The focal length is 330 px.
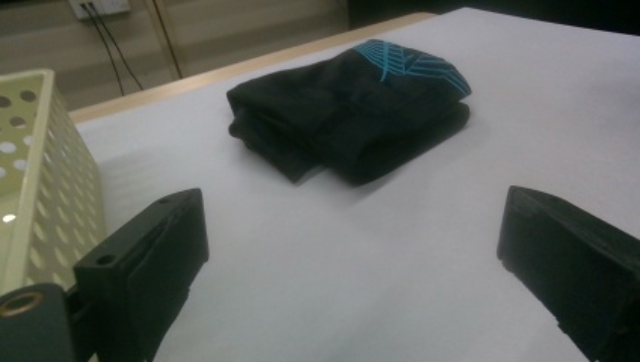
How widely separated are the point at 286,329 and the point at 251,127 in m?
0.159

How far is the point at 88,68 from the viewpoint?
1158 millimetres

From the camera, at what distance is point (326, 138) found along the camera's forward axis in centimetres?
23.0

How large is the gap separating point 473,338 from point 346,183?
128 mm

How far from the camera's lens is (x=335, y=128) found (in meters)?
0.233

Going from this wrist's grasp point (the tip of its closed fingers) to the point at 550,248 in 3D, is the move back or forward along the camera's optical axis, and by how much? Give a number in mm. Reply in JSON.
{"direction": "back", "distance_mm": 38}

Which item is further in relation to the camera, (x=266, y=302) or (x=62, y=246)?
(x=266, y=302)

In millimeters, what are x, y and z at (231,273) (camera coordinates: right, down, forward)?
(-52, 54, 191)

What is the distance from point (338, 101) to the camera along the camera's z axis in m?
0.269

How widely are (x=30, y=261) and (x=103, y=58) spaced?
1355mm

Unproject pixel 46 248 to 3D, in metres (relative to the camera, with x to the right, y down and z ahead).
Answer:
(-0.099, 0.024, 0.117)

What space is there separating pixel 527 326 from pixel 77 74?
1454 millimetres

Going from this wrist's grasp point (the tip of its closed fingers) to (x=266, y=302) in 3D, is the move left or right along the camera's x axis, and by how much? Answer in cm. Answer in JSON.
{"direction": "left", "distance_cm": 3.9}

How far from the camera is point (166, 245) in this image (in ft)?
0.244

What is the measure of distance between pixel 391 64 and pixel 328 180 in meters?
0.172

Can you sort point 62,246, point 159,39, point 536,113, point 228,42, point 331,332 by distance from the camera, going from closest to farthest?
point 62,246 → point 331,332 → point 536,113 → point 159,39 → point 228,42

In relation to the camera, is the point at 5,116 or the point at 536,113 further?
the point at 536,113

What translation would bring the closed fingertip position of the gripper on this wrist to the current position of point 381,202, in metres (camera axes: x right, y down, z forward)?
(0.032, 0.008, 0.113)

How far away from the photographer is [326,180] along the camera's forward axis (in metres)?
0.248

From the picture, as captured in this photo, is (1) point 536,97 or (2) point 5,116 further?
(1) point 536,97

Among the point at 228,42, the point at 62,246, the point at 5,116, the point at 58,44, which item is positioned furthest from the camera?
the point at 228,42

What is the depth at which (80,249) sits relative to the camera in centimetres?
15.2

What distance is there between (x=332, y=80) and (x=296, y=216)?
0.172m

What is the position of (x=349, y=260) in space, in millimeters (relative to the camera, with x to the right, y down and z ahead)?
(17, 46, 192)

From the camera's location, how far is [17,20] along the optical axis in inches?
39.68

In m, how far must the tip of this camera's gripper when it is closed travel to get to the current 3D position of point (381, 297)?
0.083

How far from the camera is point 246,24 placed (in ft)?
4.804
